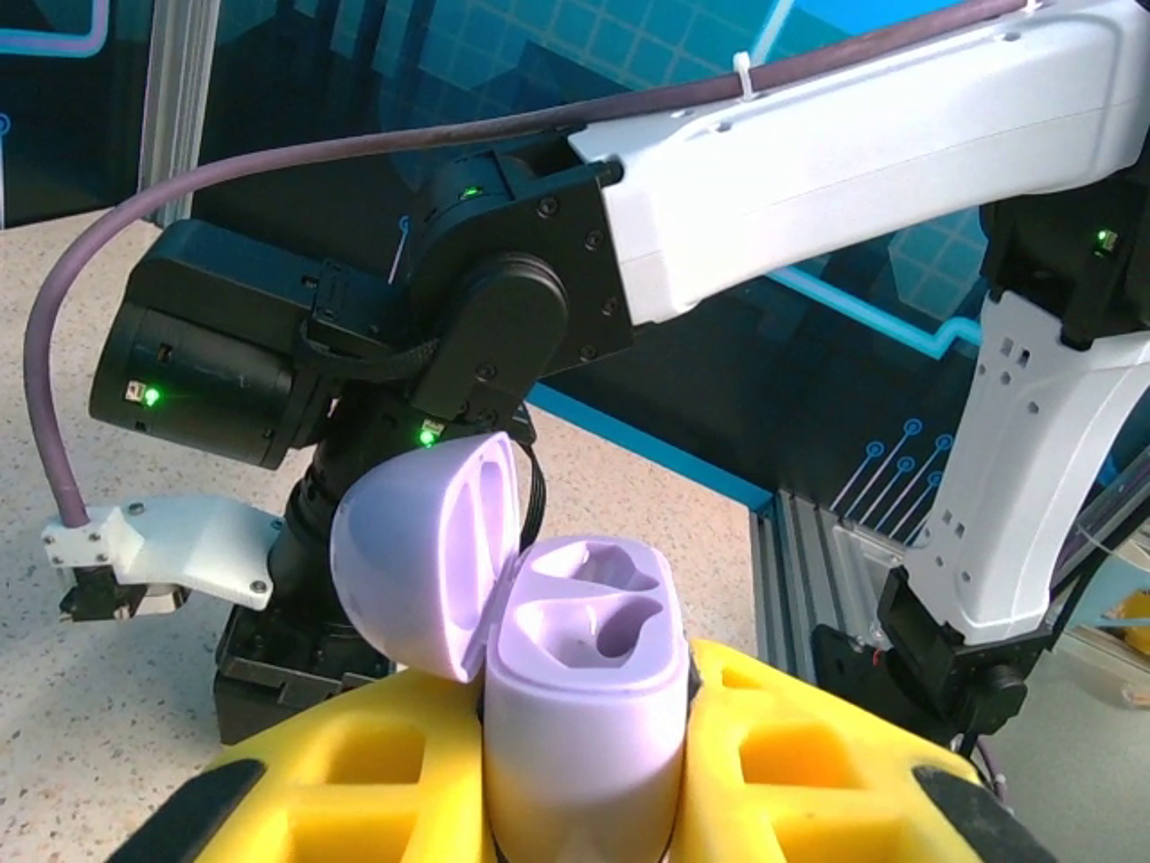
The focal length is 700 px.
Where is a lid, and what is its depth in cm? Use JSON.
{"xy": [424, 531], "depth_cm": 6.8}
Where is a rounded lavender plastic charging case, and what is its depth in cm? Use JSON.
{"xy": [572, 621], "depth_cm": 7.4}
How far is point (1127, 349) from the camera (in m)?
0.28
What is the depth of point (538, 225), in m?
0.20
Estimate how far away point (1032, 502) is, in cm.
34.0
